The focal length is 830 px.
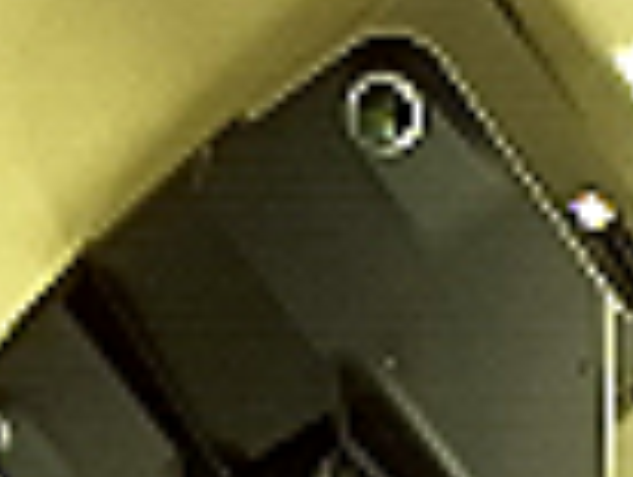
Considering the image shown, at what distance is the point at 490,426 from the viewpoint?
59.5cm

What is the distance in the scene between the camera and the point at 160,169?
1.008 meters

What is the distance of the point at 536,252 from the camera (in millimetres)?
543

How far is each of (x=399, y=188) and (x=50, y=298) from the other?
38.3cm

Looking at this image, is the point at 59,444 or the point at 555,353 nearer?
the point at 555,353

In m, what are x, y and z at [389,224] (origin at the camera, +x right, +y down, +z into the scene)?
(0.053, -0.010, 0.587)

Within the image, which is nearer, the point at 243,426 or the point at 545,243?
the point at 545,243

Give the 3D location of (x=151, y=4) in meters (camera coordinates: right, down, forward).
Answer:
(-0.167, -0.246, 0.933)

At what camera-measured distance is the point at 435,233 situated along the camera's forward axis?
57.3cm

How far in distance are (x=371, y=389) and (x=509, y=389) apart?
0.351ft

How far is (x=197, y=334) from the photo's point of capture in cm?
75.6

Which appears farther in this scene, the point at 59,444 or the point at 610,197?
the point at 59,444

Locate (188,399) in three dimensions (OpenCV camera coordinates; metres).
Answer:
(-0.112, 0.145, 0.775)

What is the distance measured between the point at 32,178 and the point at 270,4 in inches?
15.44

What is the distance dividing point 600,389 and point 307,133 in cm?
27.4

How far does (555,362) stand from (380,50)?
0.800ft

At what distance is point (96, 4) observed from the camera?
95.9 cm

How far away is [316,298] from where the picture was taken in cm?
63.6

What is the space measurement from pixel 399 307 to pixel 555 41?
338 mm

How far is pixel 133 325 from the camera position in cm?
78.7

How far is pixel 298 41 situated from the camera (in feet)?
2.899
